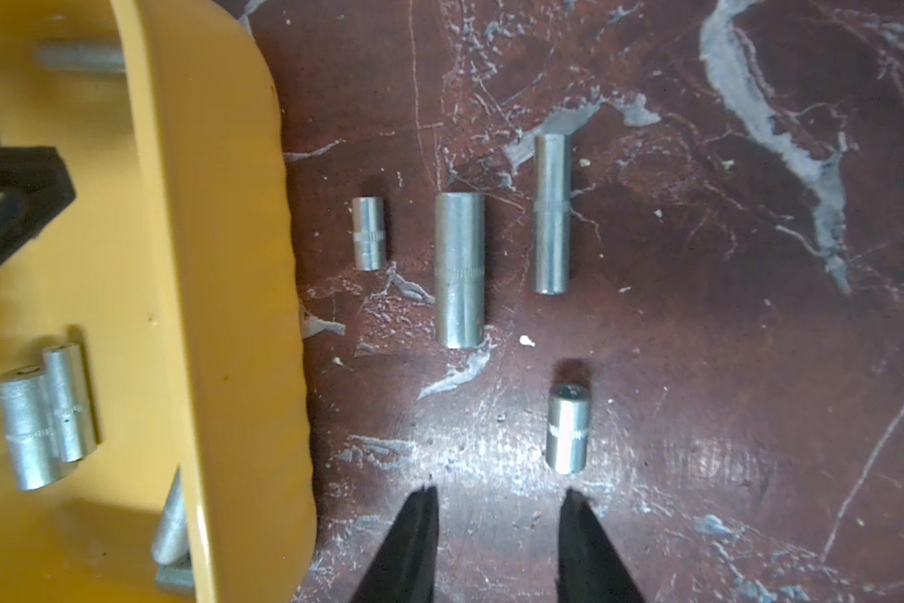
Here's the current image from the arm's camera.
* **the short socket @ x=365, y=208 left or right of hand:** Left.
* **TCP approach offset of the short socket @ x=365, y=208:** 8 cm.
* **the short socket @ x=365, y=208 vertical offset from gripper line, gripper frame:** 3 cm up.
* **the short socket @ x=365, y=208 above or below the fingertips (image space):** Above.
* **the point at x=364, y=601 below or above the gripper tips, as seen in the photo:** Below.
